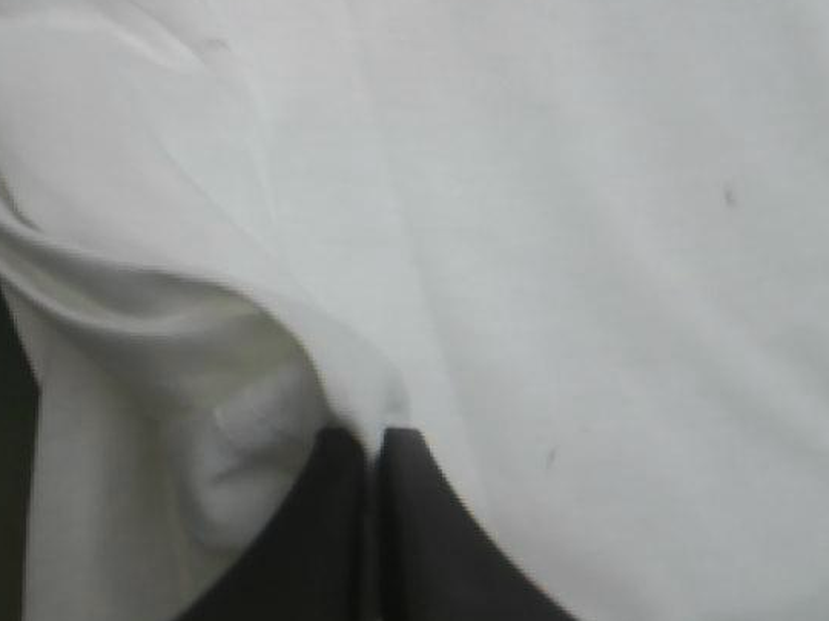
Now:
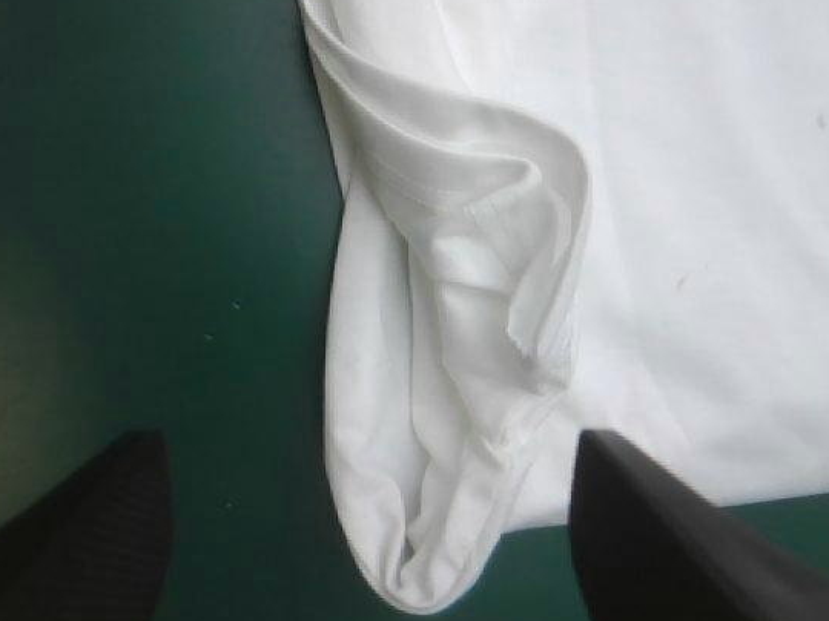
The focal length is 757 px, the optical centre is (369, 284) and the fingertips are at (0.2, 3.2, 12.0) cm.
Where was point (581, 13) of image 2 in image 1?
[359, 90]
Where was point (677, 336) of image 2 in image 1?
[555, 536]
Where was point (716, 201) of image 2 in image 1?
[588, 331]
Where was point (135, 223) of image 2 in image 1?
out of view
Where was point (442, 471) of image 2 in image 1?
out of view
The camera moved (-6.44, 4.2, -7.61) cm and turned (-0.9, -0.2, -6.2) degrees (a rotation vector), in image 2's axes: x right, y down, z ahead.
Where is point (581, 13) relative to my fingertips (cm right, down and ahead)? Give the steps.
In image 1: (359, 90)
Lens distortion: small
Corrected for the turn = (359, 90) rotated by (0.9, 0.2, 6.2) degrees = (383, 77)
Disparity in x = 383 - 581 = -198 px
Pixels from centre = 383 - 369 = 14 px
Depth = (focal length * move right - pixels from centre * move ahead) / disparity = (757 * (-6.44) - 14 * (-7.61)) / (-198) = (-4875.08 - (-106.54)) / (-198) = -4768.54 / (-198) = 24.1 cm
Right of the camera = (x - centre x) * depth / focal length = (581 - 369) * 24.1 / 757 = 6.7 cm
Down from the camera = (y - centre y) * depth / focal length = (13 - 284) * 24.1 / 757 = -8.6 cm
From the fingertips = (right, down, depth) - fingertips = (6.7, -8.6, 24.1) - (0.2, 3.2, 12.0) = (6.5, -11.8, 12.1) cm
Between the fingers? no
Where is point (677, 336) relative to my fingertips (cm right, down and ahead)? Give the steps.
In image 1: (555, 536)
Lens distortion: small
Corrected for the turn = (555, 536) rotated by (0.9, 0.2, 6.2) degrees = (529, 542)
Disparity in y = 542 - 336 = 206 px
Pixels from centre = 542 - 284 = 258 px
Depth = (focal length * move down - pixels from centre * move ahead) / disparity = (757 * 4.2 - 258 * (-7.61)) / 206 = (3179.4 - (-1963.38)) / 206 = 5142.78 / 206 = 25.0 cm
Right of the camera = (x - centre x) * depth / focal length = (677 - 369) * 25.0 / 757 = 10.2 cm
Down from the camera = (y - centre y) * depth / focal length = (336 - 284) * 25.0 / 757 = 1.7 cm
From the fingertips = (right, down, depth) - fingertips = (10.2, 1.7, 25.0) - (0.2, 3.2, 12.0) = (10.0, -1.5, 13.0) cm
Between the fingers? no
